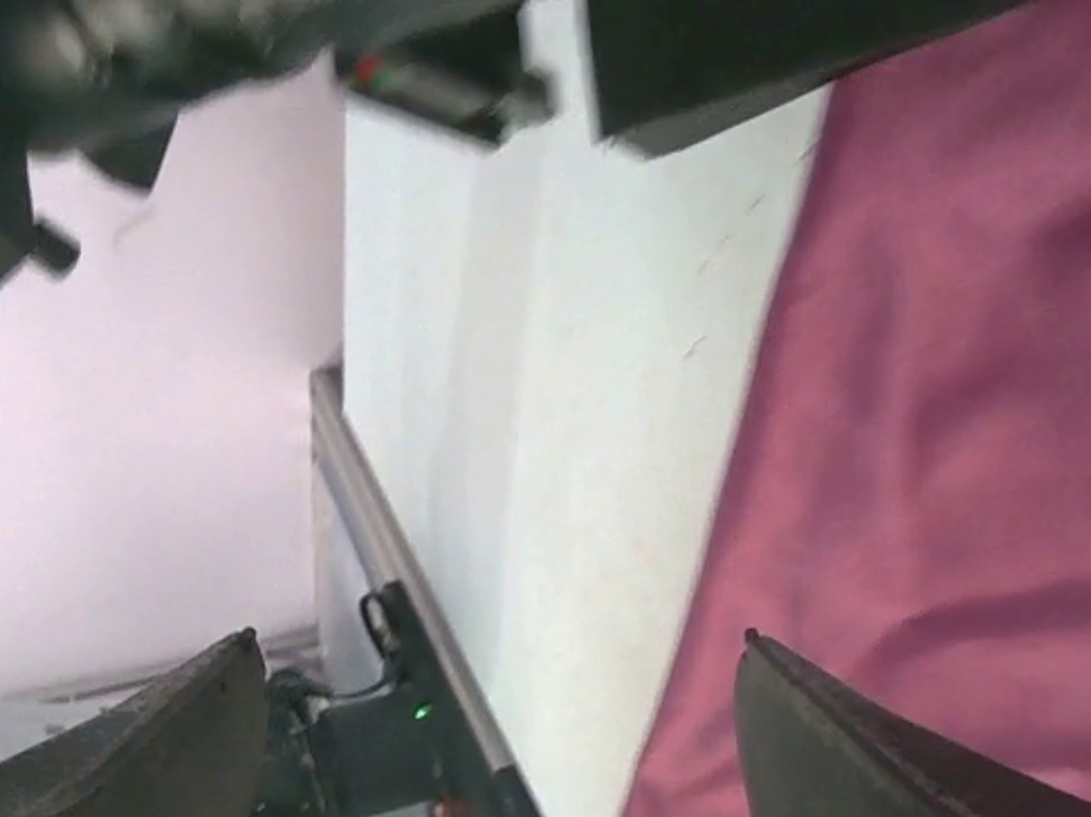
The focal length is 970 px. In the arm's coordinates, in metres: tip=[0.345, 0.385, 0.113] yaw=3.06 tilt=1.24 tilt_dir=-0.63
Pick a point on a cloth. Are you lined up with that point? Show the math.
Cloth: pixel (1085, 521)
Going straight down, the gripper lands at: (962, 559)
Gap right in the image ≈ 0.022 m
Gap up in the image ≈ 0.015 m
Image right, in the arm's axes = (cos(yaw), sin(yaw)) = (cos(3.06), sin(3.06)) = (-0.997, 0.082)
Image up, in the arm's axes = (-sin(yaw), cos(yaw)) = (-0.082, -0.997)
Move = gap right × image right + gap up × image up = 0.022 × (-0.997, 0.082) + 0.015 × (-0.082, -0.997) = (-0.023, -0.013) m
Target = tip + move = (0.345, 0.385) + (-0.023, -0.013) = (0.322, 0.372) m
Distance to move = √((-0.023)² + (-0.013)²) = 0.026 m
Lined up (within 0.02 m)? 0.026 ≥ 0.02, so no
